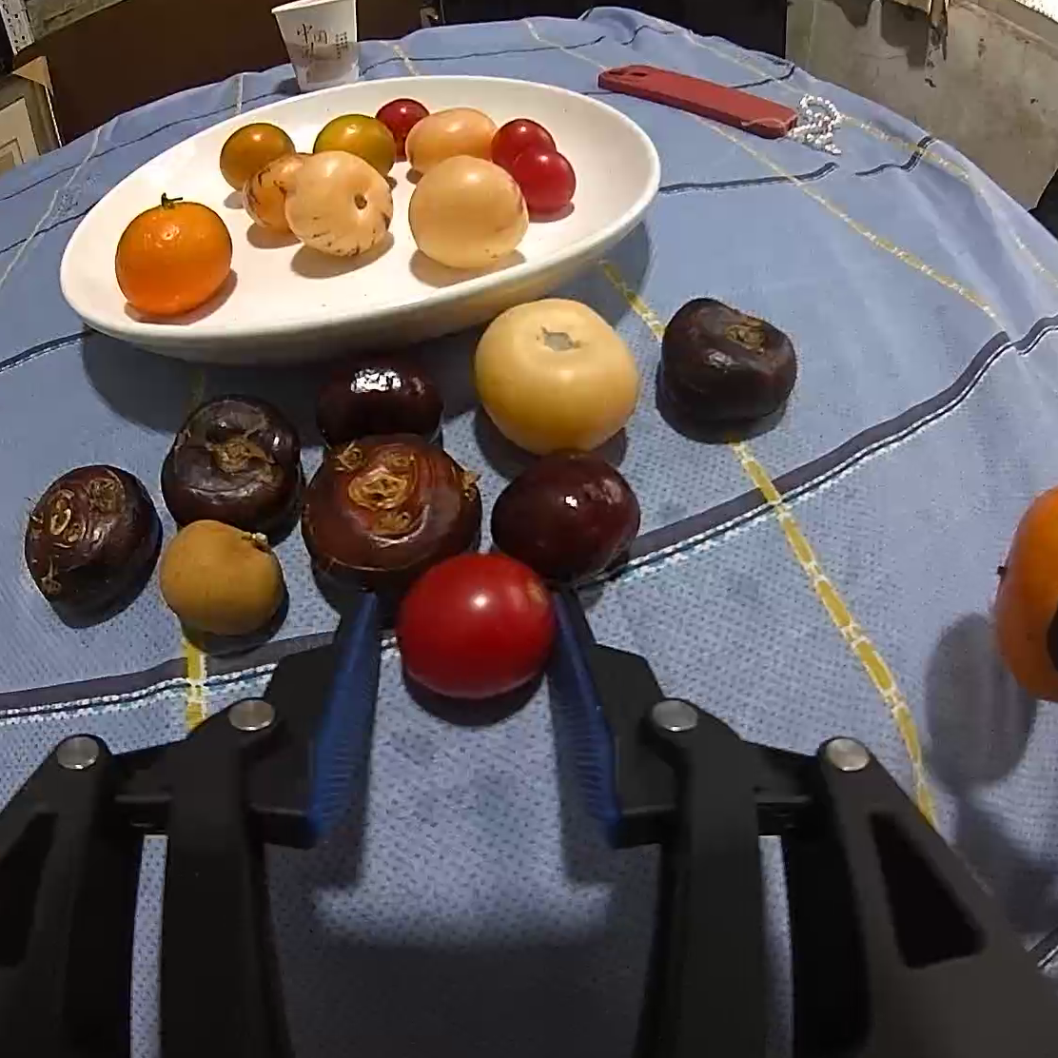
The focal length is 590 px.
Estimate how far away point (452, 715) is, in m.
0.118
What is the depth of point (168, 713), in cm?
11.8
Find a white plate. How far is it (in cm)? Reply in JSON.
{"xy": [291, 300], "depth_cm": 19.8}
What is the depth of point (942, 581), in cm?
12.0
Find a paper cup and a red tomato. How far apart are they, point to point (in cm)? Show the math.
Paper cup: pixel (318, 29), depth ≈ 36.5 cm
Red tomato: pixel (477, 617), depth ≈ 10.5 cm
Offset across the image ≈ 39.2 cm
Depth offset = 36.5 - 10.5 = 26.0 cm
Total distance = √(offset across the image² + depth offset²) = √(39.2² + 26.0²) = 47.0 cm
